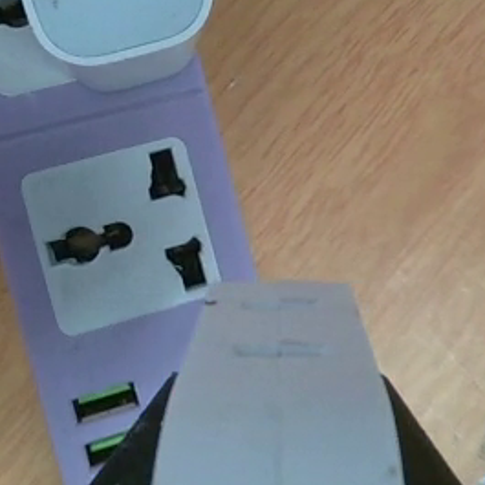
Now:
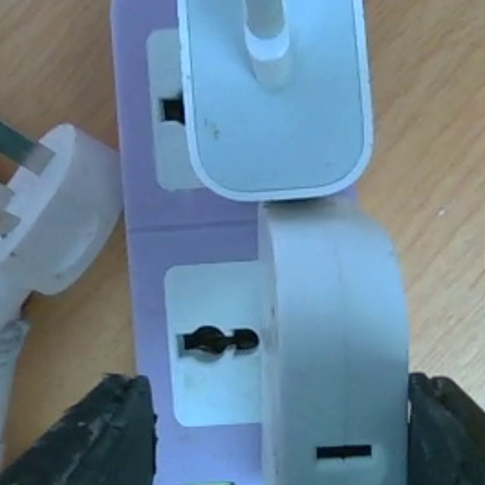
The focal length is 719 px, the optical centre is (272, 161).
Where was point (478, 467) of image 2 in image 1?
on the gripper
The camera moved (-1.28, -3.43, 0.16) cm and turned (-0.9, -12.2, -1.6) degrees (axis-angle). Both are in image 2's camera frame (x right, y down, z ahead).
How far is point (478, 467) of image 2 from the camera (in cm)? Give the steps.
Match in image 1: it moves with the camera, so can't triangulate
Depth by eye: about 6.6 cm
